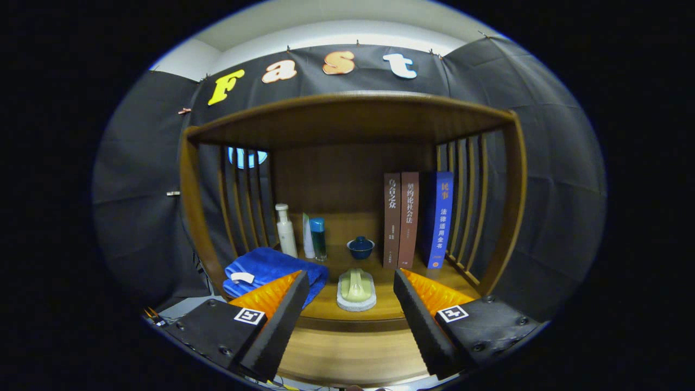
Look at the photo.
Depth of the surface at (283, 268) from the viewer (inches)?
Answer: About 12.5 inches.
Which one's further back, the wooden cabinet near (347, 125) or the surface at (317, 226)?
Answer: The surface at (317, 226).
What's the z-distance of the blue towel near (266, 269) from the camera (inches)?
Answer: About 12.1 inches.
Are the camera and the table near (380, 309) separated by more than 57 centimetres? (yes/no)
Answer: No.
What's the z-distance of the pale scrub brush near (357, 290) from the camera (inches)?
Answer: About 10.9 inches.
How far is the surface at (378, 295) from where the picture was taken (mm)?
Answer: About 308 millimetres.
